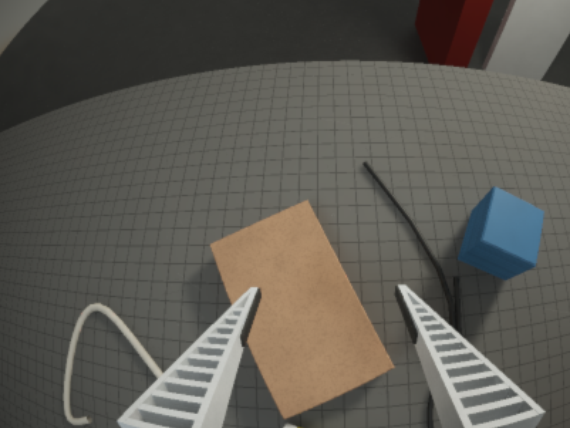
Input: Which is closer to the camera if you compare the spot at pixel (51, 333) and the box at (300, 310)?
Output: It's the box at (300, 310).
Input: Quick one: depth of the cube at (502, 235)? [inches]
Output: Estimated at 7.0 inches.
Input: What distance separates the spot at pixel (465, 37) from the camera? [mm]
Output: Close to 934 millimetres.
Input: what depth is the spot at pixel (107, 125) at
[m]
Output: About 0.352 metres from the camera.
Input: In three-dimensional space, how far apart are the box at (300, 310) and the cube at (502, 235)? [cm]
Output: Approximately 15.2 centimetres.
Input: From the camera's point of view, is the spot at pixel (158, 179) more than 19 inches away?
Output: no
